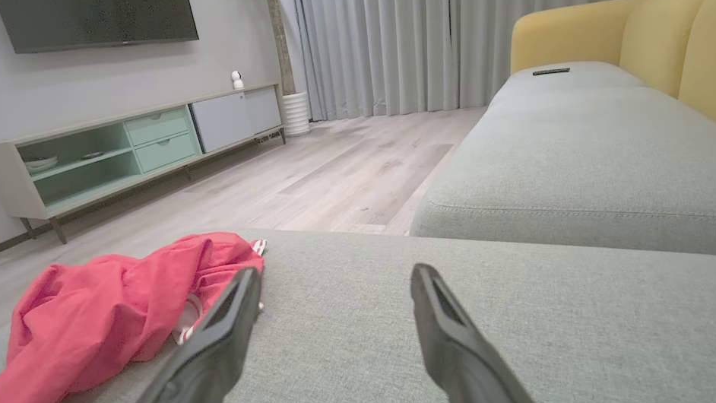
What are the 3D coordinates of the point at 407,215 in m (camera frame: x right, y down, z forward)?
(0.187, 0.056, 1.451)

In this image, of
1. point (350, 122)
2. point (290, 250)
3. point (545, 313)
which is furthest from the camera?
point (350, 122)

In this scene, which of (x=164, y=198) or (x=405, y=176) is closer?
(x=405, y=176)

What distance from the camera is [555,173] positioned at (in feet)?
2.070

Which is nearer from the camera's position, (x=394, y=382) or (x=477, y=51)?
(x=394, y=382)

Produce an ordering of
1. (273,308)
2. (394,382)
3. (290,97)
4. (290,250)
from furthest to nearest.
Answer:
1. (290,97)
2. (290,250)
3. (273,308)
4. (394,382)

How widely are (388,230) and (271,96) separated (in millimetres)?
2128

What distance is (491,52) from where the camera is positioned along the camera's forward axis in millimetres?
3434

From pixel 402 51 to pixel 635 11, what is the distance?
6.401 ft

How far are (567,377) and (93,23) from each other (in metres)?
2.652

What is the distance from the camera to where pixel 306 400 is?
223 millimetres

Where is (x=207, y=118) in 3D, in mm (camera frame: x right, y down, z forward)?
(-987, -544, 2475)

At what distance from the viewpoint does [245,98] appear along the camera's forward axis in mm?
2791

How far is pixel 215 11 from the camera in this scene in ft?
9.829

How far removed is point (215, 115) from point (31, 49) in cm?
100.4

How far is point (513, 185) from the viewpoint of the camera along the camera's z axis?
0.625 m

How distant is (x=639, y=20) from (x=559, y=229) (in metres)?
1.918

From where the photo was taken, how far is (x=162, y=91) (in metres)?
2.545

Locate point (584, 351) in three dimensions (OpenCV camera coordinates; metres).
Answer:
(0.143, 0.094, 0.234)

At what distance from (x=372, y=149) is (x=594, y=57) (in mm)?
1420

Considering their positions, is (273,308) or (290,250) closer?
(273,308)

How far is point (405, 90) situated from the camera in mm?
3807

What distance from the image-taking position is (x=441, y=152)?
227.7cm
